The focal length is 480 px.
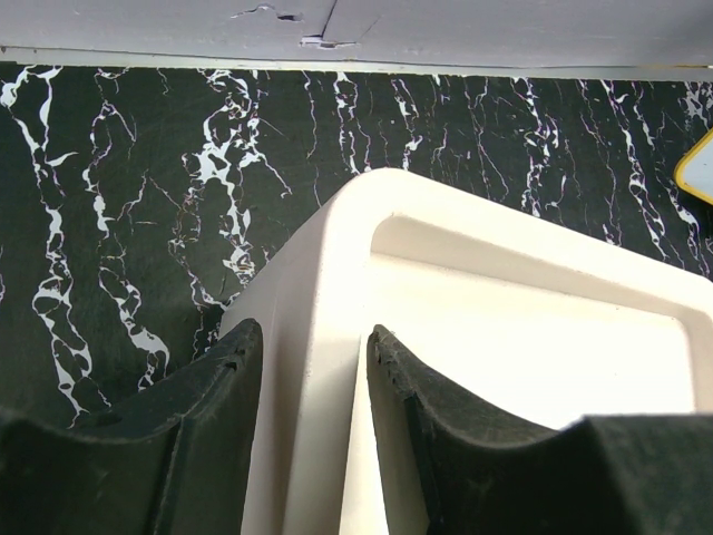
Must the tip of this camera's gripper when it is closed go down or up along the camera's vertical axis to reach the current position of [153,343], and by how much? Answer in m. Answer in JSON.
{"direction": "down", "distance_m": 0.039}

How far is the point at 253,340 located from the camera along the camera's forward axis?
12.7 cm

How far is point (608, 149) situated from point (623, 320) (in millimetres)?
432

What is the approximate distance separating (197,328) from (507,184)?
33.9 cm

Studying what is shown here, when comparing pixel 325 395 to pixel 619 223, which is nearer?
pixel 325 395

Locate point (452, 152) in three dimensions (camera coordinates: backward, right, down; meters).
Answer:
(-0.493, 0.095, -0.116)

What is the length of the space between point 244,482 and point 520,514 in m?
0.086

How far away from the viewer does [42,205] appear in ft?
1.142

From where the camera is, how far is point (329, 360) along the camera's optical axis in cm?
12.0

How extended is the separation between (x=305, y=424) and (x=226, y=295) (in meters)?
0.285

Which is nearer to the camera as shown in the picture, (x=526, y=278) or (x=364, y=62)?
(x=526, y=278)

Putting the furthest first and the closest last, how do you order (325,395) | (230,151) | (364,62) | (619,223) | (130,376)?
(619,223)
(364,62)
(230,151)
(130,376)
(325,395)

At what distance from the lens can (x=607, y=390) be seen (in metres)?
0.202

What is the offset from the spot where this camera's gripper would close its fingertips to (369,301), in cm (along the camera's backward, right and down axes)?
(-1.6, 1.8, -0.8)

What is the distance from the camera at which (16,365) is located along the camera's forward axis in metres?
0.321

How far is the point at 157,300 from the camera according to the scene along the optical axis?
364 mm

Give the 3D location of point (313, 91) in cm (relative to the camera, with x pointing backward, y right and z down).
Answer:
(-45.1, -4.1, -16.4)

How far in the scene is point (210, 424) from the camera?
3.07 inches

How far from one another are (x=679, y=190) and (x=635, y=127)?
90 mm

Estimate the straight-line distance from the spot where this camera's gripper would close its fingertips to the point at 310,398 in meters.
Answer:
0.035

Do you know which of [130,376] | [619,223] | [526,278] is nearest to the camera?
[526,278]

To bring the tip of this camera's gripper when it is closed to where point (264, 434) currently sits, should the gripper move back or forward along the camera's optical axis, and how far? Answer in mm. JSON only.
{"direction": "back", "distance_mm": 18}

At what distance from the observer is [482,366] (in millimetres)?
181

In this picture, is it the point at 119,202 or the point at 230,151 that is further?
the point at 230,151

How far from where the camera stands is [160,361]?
14.04 inches

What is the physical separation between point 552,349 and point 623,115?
509 mm

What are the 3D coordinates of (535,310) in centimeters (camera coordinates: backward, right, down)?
(-19.2, 6.9, 1.7)
